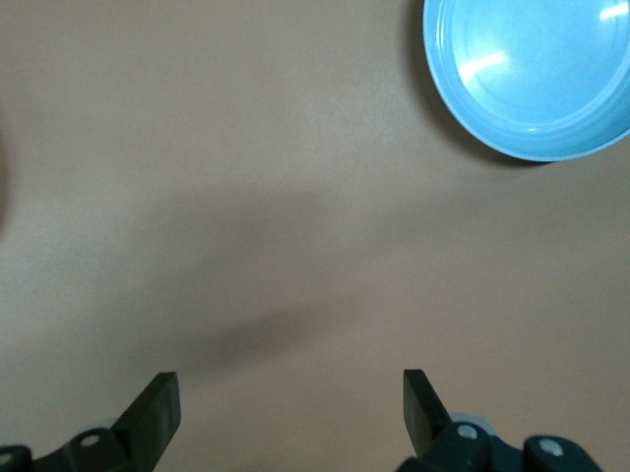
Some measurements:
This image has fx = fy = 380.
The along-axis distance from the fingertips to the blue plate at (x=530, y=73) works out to 14.5 centimetres.
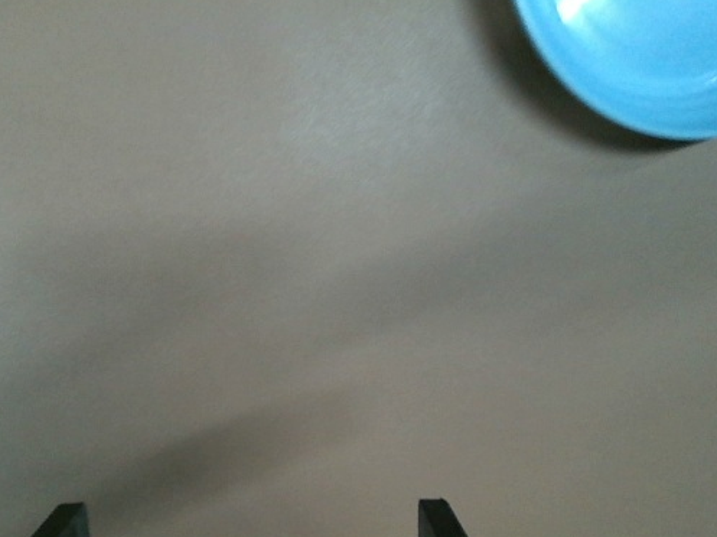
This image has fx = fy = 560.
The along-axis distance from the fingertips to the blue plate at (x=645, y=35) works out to 11.9 centimetres.
